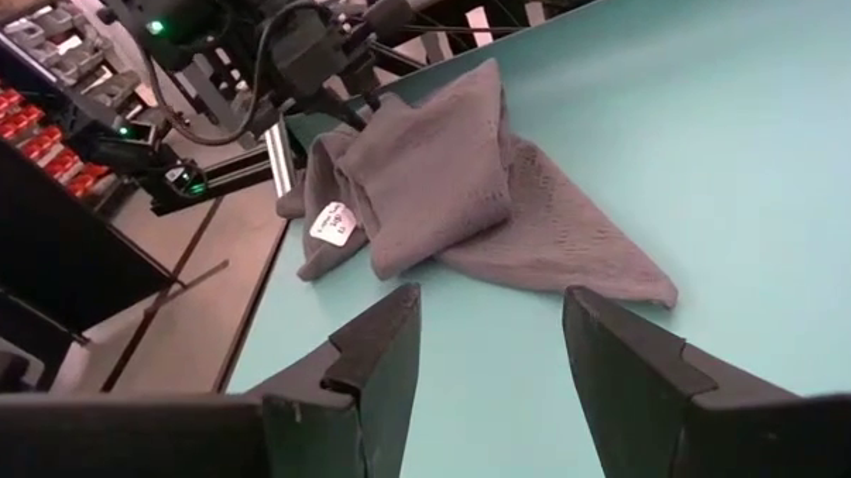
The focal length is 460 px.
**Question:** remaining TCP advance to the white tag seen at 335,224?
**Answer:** 39 cm

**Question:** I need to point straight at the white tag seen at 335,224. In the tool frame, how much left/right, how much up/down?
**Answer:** 14 cm left, then 13 cm down

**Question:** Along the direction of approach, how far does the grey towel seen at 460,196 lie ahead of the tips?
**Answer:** 30 cm

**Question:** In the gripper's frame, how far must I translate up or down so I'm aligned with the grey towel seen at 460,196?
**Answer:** 6 cm down

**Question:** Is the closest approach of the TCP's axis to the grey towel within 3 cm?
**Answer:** no

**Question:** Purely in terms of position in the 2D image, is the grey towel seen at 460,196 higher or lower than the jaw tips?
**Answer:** higher

